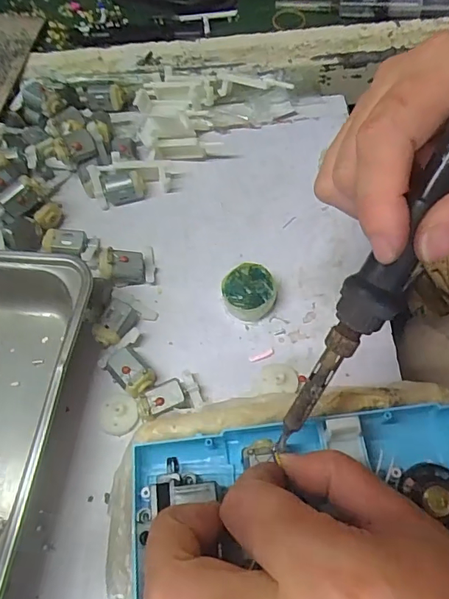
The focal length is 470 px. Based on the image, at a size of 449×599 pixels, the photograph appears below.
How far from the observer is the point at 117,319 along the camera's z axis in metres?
0.284

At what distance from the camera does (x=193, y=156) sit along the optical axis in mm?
353

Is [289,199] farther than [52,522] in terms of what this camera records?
Yes

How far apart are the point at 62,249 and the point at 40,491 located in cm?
14.8

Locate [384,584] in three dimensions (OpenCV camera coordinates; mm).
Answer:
(46, 81, 133)

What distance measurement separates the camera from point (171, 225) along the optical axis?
334 mm

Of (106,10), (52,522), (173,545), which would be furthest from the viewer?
(106,10)

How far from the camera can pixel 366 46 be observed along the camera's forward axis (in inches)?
15.25

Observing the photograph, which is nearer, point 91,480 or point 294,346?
point 91,480

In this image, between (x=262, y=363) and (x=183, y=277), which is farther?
(x=183, y=277)

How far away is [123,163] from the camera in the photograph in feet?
1.085

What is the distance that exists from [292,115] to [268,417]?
252 mm

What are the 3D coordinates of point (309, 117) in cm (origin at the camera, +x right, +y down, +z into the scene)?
(6.8, -14.5, 37.2)

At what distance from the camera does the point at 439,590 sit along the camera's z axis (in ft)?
0.451

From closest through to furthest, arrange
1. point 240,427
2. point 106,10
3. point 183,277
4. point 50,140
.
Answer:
1. point 240,427
2. point 183,277
3. point 50,140
4. point 106,10

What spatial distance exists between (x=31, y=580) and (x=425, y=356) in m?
0.282

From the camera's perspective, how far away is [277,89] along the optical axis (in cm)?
36.3

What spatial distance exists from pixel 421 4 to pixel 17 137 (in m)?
0.352

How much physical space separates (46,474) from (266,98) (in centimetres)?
30.6

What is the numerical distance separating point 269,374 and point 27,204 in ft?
0.648

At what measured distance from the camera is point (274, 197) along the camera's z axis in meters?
0.340

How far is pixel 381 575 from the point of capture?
135 millimetres

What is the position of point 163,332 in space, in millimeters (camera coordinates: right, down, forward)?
(-38, 21, 296)
